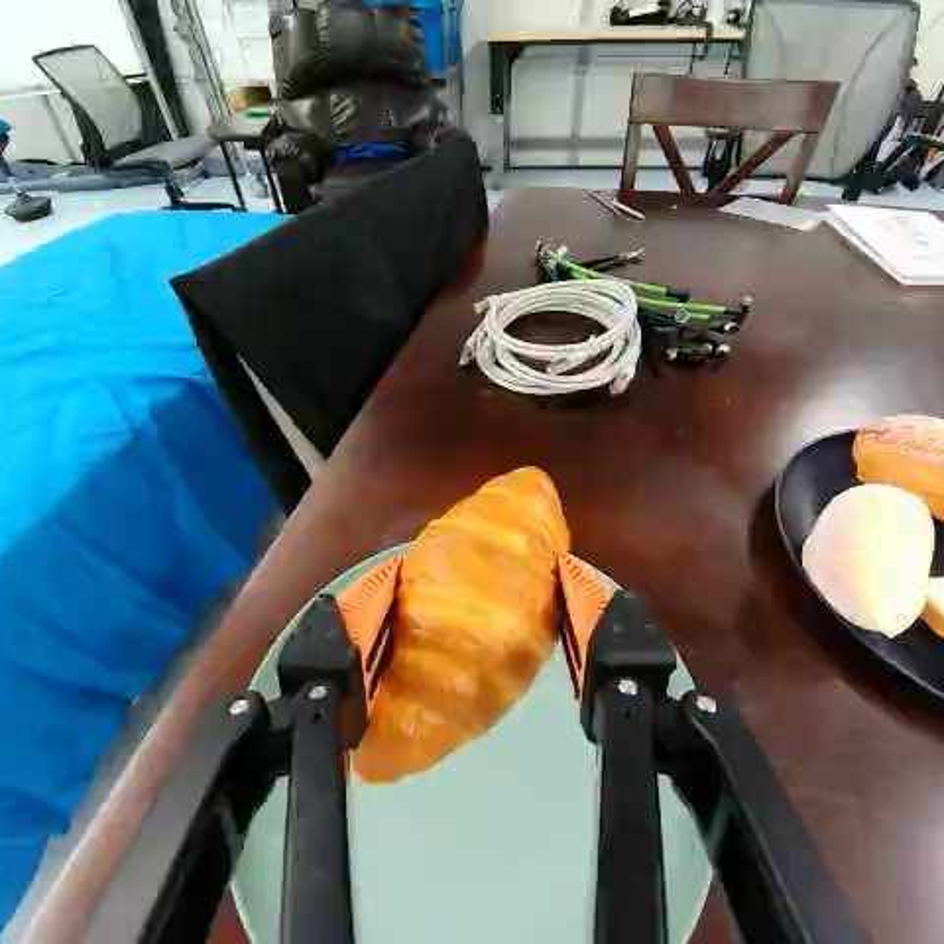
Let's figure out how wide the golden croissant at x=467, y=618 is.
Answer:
Around 2.2 inches
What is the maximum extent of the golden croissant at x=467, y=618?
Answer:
Around 4.3 inches
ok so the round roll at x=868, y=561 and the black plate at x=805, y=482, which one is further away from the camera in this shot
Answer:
The black plate
